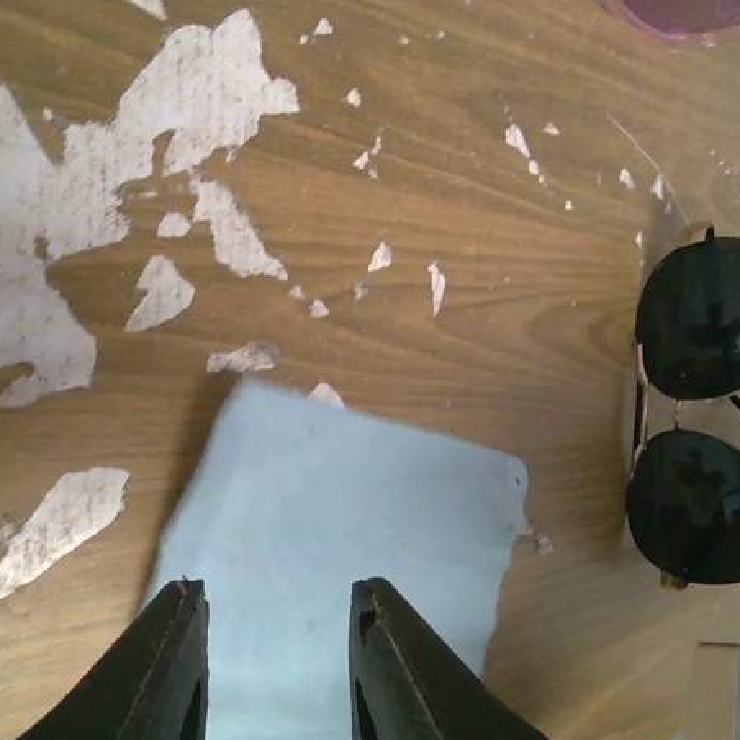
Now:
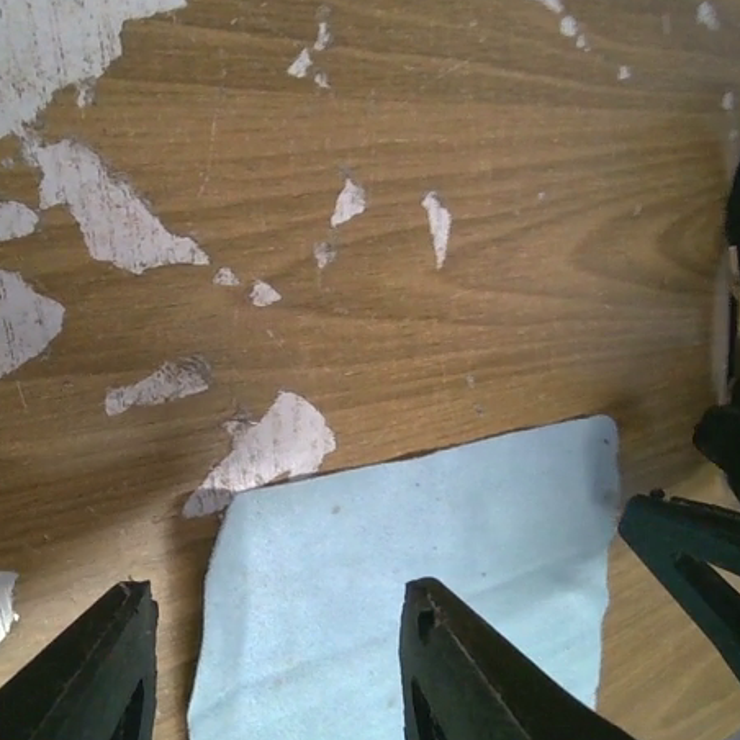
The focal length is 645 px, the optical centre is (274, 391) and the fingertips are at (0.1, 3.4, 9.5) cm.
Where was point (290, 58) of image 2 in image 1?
[356, 155]
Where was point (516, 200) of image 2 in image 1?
[490, 279]
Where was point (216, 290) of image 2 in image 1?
[289, 299]
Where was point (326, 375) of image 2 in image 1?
[351, 377]
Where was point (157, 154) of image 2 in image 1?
[268, 201]
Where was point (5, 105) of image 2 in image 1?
[185, 152]
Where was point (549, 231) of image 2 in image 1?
[511, 306]
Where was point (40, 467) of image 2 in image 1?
[158, 398]
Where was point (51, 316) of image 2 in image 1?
[186, 293]
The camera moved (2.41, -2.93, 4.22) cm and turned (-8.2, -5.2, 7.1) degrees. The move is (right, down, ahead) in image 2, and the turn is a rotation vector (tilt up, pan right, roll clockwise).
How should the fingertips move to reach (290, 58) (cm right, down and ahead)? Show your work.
Same point in image 1: (356, 155)
Lens distortion: small
Without the rotation = (356, 155) rotated by (8.2, 5.2, -7.1) degrees = (385, 26)
Disparity in x = 385 − 290 = 95 px
Pixels from centre = 385 − 274 = 111 px
Depth = (focal length × move right − pixels from centre × move ahead) / disparity = (645 × 2.41 − 111 × 4.22) / 95 = (1554.45 − 468.42) / 95 = 1086.03 / 95 = 11.4 cm
Right of the camera = (x − centre x) × depth / focal length = (290 − 274) × 11.4 / 645 = 0.3 cm
Down from the camera = (y − centre y) × depth / focal length = (58 − 391) × 11.4 / 645 = -5.9 cm
Offset = (right, down, depth) − fingertips = (0.3, -5.9, 11.4) − (0.1, 3.4, 9.5) = (0.2, -9.3, 1.9) cm
Would the fingertips close on that exact spot? no
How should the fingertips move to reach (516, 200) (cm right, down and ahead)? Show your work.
Same point in image 1: (490, 279)
Lens distortion: small
Without the rotation = (490, 279) rotated by (8.2, 5.2, -7.1) degrees = (545, 143)
Disparity in y = 143 − 200 = -57 px
Pixels from centre = 143 − 391 = -248 px
Depth = (focal length × move down − pixels from centre × move ahead) / disparity = (645 × (-2.93) − (-248) × 4.22) / (-57) = (-1889.85 − (-1046.56)) / (-57) = -843.29 / (-57) = 14.8 cm
Right of the camera = (x − centre x) × depth / focal length = (516 − 274) × 14.8 / 645 = 5.6 cm
Down from the camera = (y − centre y) × depth / focal length = (200 − 391) × 14.8 / 645 = -4.4 cm
Offset = (right, down, depth) − fingertips = (5.6, -4.4, 14.8) − (0.1, 3.4, 9.5) = (5.5, -7.8, 5.3) cm
Would the fingertips close on that exact spot? no
